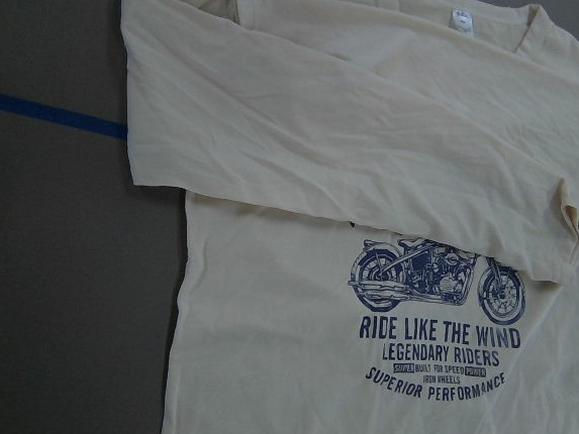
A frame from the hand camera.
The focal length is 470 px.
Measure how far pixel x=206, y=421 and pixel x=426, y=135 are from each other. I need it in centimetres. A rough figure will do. about 28 centimetres
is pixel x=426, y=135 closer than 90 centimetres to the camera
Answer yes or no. yes
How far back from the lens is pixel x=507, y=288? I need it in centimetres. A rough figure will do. about 41 centimetres
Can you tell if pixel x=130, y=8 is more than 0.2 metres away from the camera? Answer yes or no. yes
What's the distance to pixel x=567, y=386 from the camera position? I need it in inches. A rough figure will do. about 17 inches
